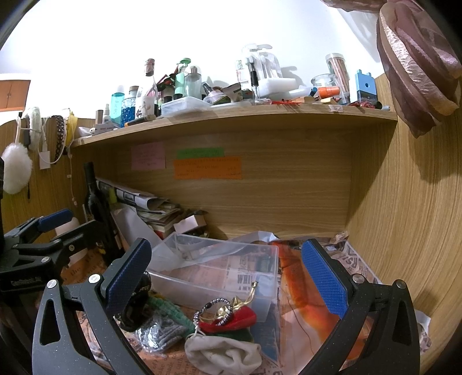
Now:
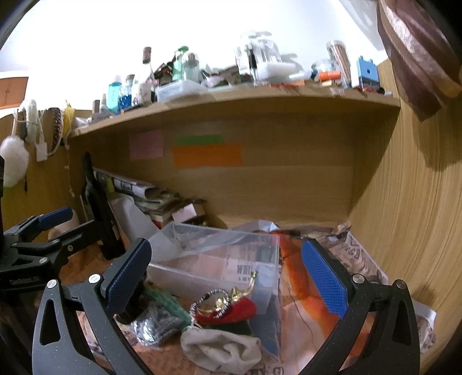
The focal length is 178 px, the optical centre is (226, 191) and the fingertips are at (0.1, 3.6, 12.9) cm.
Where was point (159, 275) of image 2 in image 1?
[162, 285]
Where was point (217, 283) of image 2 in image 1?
[218, 292]
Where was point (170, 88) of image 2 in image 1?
[174, 103]
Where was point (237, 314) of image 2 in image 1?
[238, 322]
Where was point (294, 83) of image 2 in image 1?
[294, 100]
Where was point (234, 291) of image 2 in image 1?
[236, 300]
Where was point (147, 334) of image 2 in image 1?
[152, 341]
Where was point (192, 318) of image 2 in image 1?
[195, 326]
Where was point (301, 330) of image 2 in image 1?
[299, 337]
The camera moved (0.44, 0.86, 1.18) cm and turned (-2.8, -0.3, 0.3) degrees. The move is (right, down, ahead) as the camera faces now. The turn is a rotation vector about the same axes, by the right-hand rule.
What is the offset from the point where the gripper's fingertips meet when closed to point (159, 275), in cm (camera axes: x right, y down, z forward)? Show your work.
In image 1: (162, 285)
Lens distortion: too large to triangulate
Estimated depth ≈ 27.2 cm
Right of the camera ≈ -11.8 cm
Down from the camera ≈ 14.9 cm
From the fingertips = (right, down, depth) - fingertips = (-11.8, 14.9, 27.2) - (0.1, 3.6, 12.9) = (-11.9, 11.3, 14.3) cm
Would the fingertips close on that exact spot? no
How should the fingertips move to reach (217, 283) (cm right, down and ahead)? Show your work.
In image 1: (218, 292)
Lens distortion: too large to triangulate
Estimated depth ≈ 24.1 cm
Right of the camera ≈ -1.4 cm
Down from the camera ≈ 13.8 cm
From the fingertips = (right, down, depth) - fingertips = (-1.4, 13.8, 24.1) - (0.1, 3.6, 12.9) = (-1.5, 10.2, 11.2) cm
Would the fingertips close on that exact spot? no
